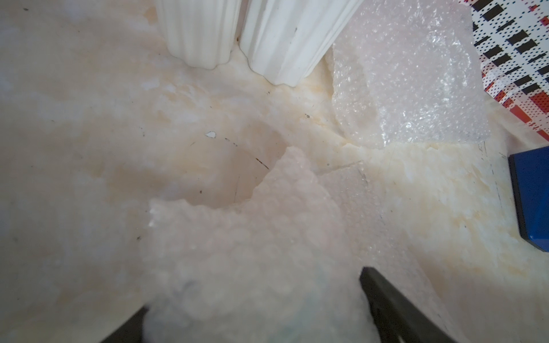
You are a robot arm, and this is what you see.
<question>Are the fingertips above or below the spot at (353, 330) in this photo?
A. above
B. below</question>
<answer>A. above</answer>
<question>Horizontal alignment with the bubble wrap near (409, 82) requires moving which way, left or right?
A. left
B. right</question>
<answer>B. right</answer>
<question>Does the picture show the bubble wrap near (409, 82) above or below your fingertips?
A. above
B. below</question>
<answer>A. above</answer>
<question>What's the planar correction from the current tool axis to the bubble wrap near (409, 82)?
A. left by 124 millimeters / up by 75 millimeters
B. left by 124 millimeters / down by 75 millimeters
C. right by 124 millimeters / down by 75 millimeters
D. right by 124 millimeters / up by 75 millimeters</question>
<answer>D. right by 124 millimeters / up by 75 millimeters</answer>
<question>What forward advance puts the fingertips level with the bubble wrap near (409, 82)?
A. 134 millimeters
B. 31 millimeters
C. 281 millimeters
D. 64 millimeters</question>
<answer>A. 134 millimeters</answer>
